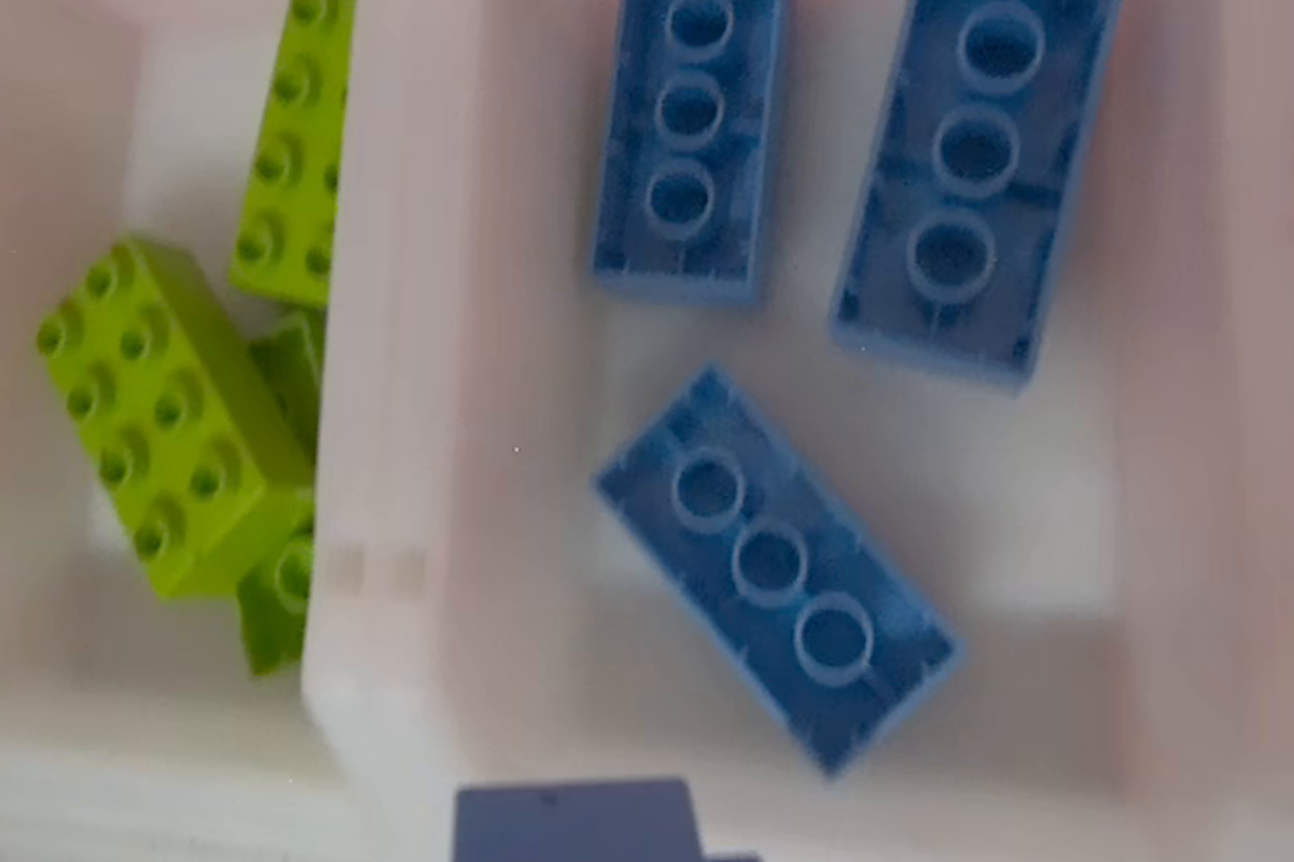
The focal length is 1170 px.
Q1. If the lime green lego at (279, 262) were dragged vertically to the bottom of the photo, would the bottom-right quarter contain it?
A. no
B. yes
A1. A

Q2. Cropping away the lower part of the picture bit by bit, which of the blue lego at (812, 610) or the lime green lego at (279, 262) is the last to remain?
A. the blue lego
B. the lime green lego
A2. B

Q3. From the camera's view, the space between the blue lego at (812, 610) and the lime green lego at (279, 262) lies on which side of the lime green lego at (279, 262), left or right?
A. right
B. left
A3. A

